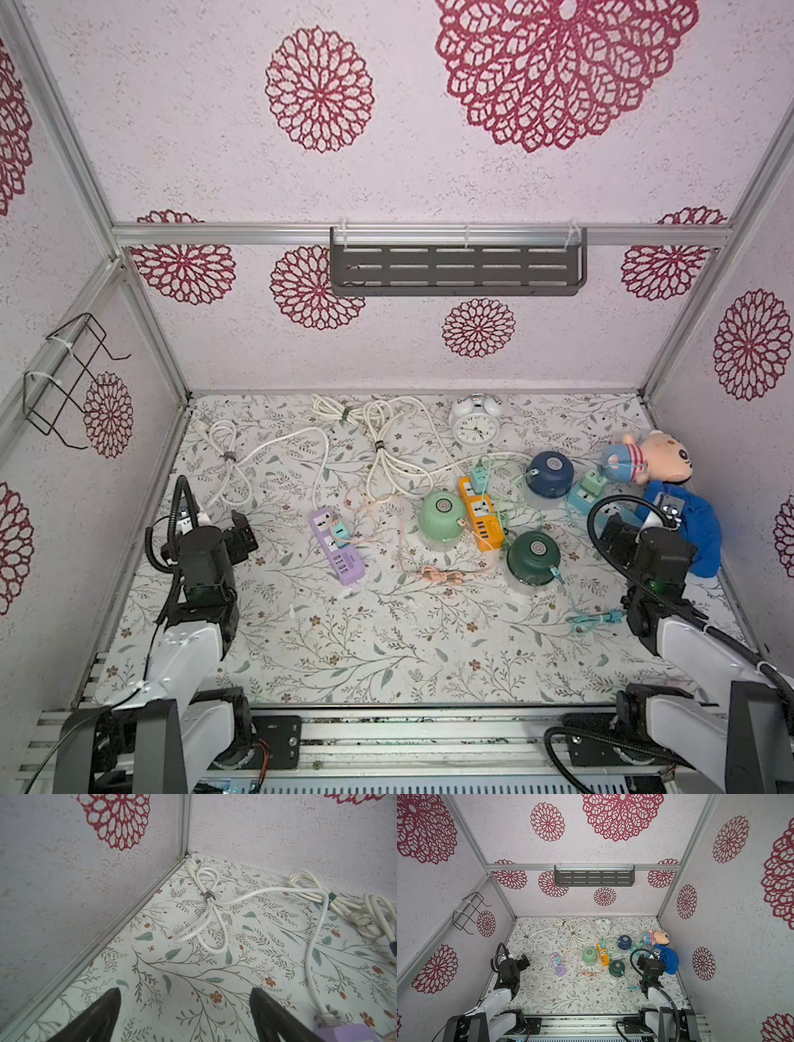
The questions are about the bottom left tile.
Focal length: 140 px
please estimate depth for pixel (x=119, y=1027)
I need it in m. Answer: 0.166 metres
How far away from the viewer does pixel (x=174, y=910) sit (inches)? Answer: 11.4 inches
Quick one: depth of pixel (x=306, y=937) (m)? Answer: 0.262 metres
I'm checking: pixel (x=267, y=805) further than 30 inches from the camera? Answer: nope
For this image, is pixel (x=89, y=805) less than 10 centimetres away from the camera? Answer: nope
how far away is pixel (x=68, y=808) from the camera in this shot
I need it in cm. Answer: 19.4 centimetres
